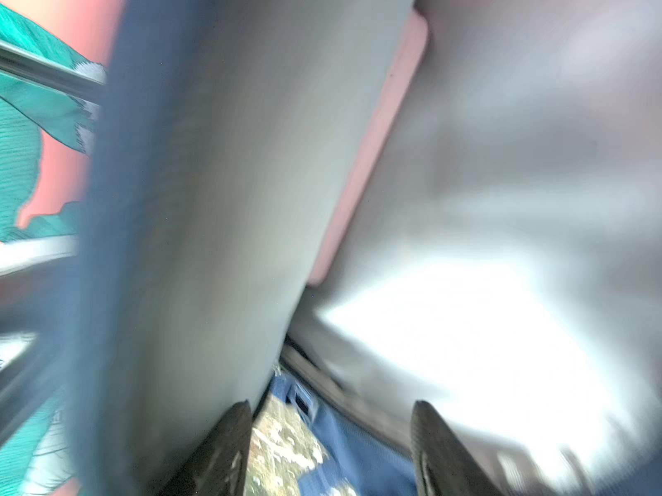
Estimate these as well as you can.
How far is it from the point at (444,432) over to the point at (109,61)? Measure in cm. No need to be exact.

Looks like 10cm.

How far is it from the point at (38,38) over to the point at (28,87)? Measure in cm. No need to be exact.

Looks like 12cm.

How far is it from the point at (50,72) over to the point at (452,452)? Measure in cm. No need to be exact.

Looks like 77cm.

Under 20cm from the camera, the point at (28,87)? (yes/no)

no

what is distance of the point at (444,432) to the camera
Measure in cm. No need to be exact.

Roughly 7cm from the viewpoint.

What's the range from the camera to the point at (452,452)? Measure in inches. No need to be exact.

Somewhere near 3in.

